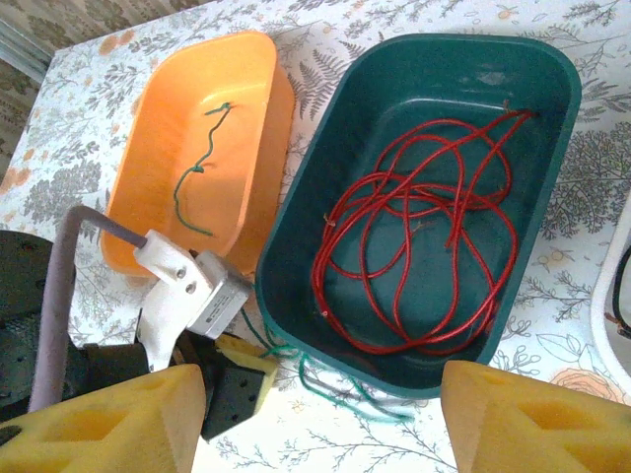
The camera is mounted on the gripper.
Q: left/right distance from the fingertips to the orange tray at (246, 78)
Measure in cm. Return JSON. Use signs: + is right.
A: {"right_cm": -7.6}
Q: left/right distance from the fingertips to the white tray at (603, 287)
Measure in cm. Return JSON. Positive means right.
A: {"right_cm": 16.8}
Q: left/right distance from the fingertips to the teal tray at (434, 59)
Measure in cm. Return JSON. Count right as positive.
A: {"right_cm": 9.1}
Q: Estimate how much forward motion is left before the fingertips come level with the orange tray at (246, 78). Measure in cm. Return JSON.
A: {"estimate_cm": 38.4}
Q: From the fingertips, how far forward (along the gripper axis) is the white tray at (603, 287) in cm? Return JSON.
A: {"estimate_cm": 11.9}
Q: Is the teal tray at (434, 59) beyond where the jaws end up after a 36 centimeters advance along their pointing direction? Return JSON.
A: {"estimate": false}
